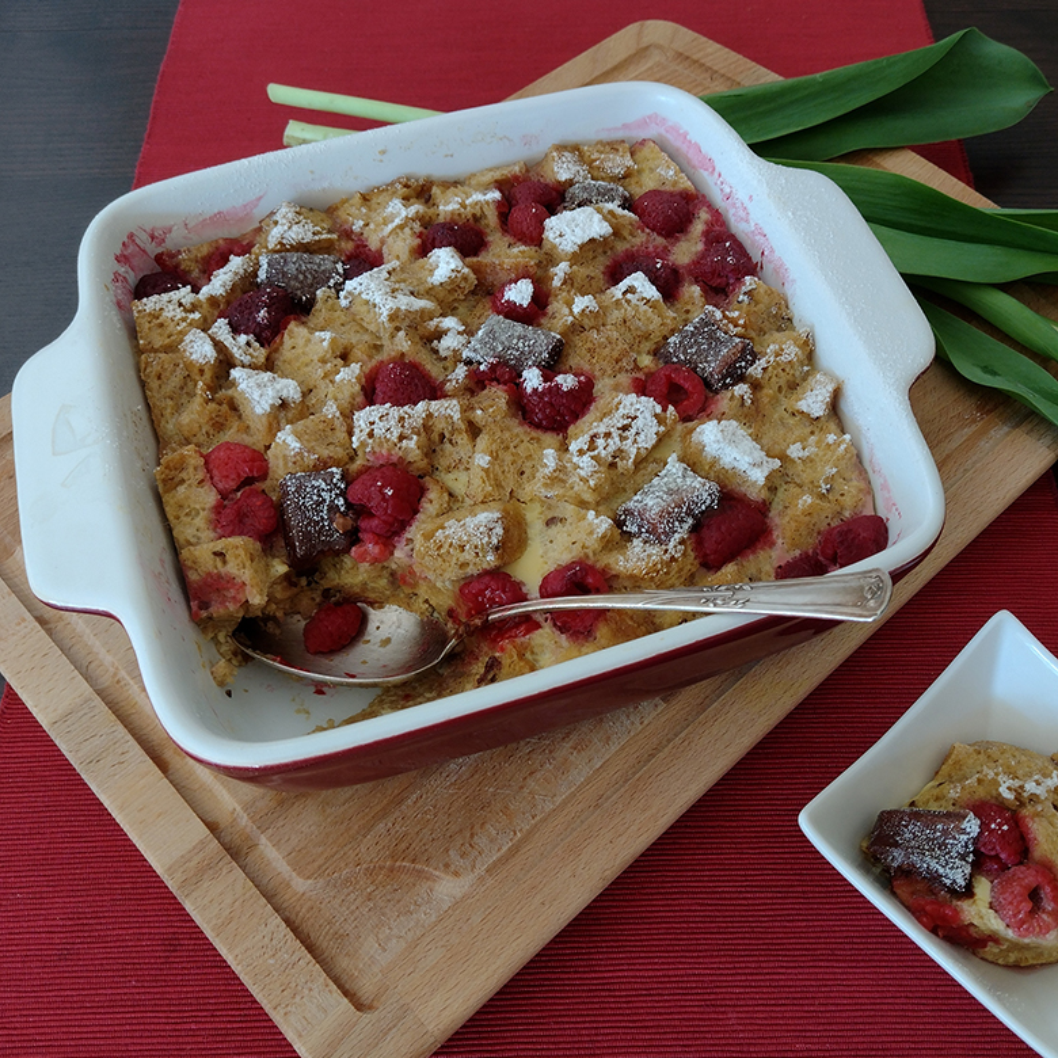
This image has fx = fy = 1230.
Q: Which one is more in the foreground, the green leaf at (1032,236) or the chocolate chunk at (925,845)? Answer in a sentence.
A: Between the green leaf at (1032,236) and the chocolate chunk at (925,845), the one that comes first in depth is the chocolate chunk.
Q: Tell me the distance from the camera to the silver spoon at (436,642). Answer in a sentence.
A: Seen from the camera, the silver spoon at (436,642) lies at a depth of 0.395 meters.
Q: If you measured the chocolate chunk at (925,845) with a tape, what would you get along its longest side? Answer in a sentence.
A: The longest measurement of the chocolate chunk at (925,845) is around 0.032 meters.
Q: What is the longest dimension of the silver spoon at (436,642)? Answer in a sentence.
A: The object referred to as the silver spoon at (436,642) is roughly 0.207 meters long.
